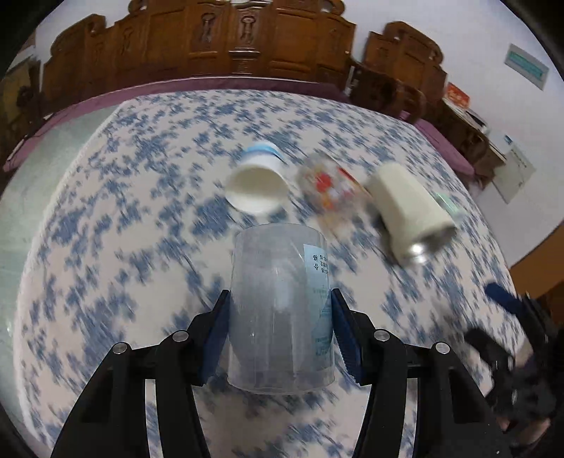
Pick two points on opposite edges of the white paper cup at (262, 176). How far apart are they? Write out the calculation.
Physical size ~ 6.5 cm
Edges: (225, 184), (283, 173)
Size in the image = sqrt((283 - 225)**2 + (184 - 173)**2) = 59 px
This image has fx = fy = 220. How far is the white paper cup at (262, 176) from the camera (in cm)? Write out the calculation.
Distance from the camera = focal length * physical size / size in the image = 220 * 6.5 / 59 = 24.2 cm
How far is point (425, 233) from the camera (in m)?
0.196
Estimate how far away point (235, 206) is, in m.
0.254
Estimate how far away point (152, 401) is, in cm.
12.9
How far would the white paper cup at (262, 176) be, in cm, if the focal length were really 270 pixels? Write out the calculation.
Distance from the camera = focal length * physical size / size in the image = 270 * 6.5 / 59 = 29.7 cm
